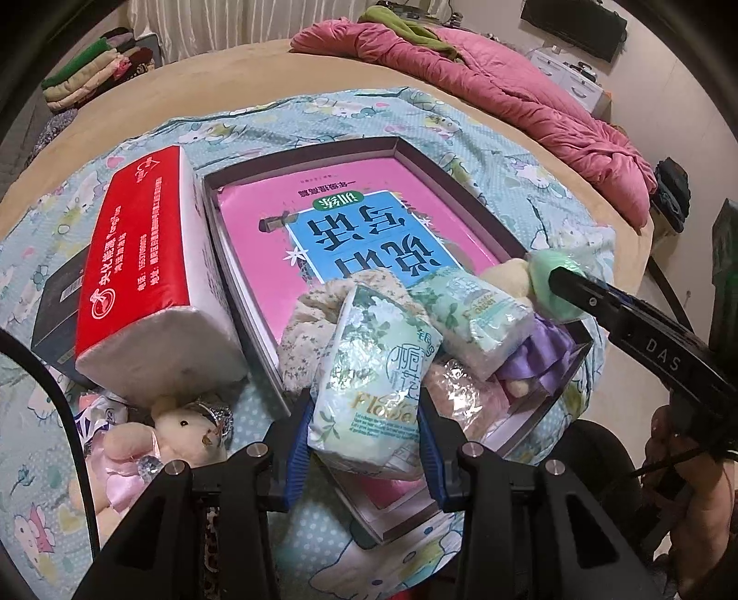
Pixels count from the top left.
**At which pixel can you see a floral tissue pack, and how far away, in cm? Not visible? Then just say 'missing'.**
column 373, row 378, 10 cm

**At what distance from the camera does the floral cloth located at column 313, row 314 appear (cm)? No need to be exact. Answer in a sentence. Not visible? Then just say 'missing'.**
The depth is 13 cm.

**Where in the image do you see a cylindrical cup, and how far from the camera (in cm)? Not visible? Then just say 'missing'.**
missing

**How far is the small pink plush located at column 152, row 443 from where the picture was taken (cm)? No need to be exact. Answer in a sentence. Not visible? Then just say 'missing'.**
Its depth is about 10 cm.

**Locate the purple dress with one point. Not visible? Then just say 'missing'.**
column 535, row 355

